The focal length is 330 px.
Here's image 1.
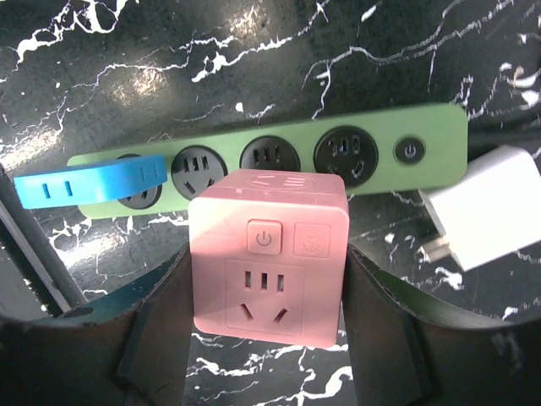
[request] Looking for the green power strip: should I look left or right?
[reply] right
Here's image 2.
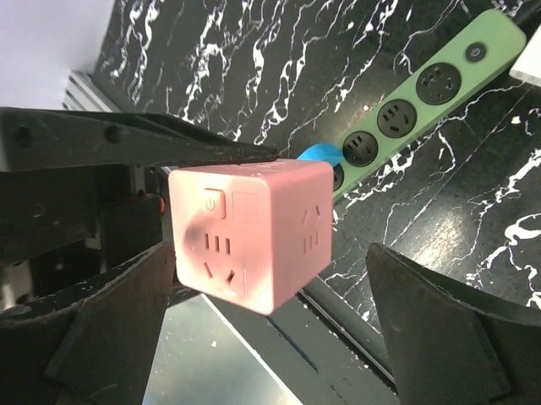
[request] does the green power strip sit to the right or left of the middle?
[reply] right
